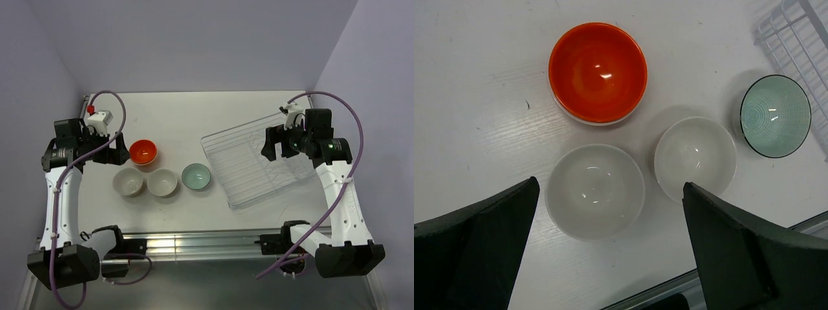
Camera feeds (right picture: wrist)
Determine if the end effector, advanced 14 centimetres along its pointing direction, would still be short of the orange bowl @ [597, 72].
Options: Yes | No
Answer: Yes
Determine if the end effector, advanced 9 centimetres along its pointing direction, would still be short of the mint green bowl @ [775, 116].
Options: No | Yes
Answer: Yes
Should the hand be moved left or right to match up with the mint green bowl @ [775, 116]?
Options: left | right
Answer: right
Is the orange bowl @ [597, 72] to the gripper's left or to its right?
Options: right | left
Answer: left
